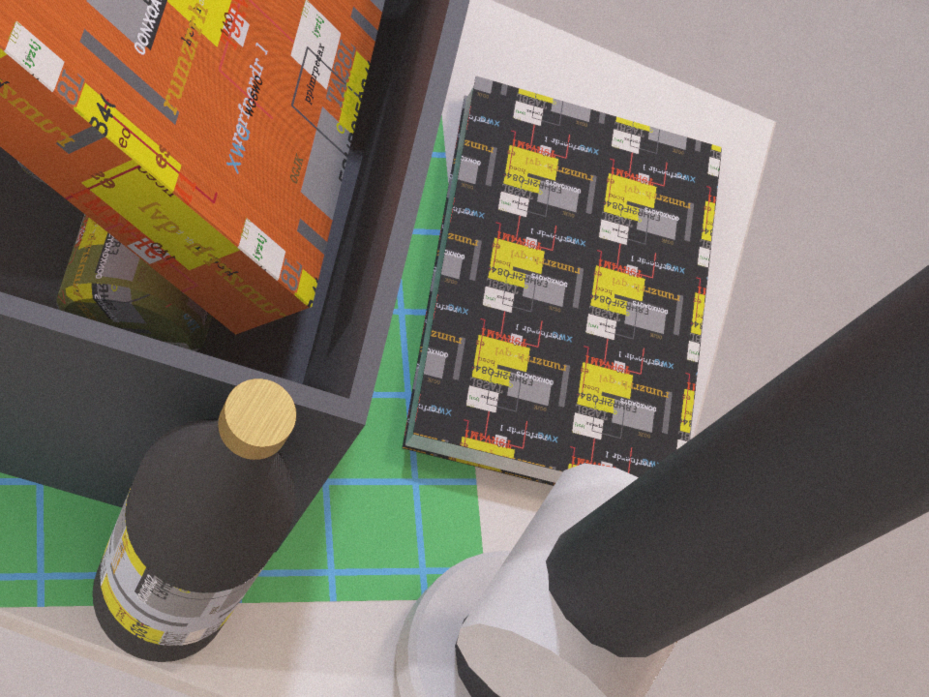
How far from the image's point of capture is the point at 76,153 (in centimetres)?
90.0

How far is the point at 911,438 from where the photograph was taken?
640 mm

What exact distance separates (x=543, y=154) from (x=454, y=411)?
188mm

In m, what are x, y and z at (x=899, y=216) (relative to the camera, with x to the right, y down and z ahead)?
(0.526, -0.160, 2.325)

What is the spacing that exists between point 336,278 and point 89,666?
2.799 feet

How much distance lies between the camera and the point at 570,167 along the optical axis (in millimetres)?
1215

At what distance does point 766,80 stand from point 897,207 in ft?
0.724

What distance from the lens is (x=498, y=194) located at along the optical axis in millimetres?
1193

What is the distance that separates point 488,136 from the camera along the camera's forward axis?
1206 millimetres

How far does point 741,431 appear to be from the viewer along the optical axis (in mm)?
738

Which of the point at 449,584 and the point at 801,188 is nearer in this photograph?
the point at 449,584

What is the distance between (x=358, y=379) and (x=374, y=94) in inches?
14.19

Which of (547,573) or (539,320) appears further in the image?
(539,320)

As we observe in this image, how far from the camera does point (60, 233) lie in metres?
1.127

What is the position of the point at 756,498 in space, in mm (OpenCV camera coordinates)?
(111, 57, 730)

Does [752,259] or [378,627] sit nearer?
[378,627]

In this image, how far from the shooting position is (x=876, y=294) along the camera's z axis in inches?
89.48

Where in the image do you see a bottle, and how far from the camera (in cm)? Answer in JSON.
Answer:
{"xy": [197, 527], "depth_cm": 86.8}
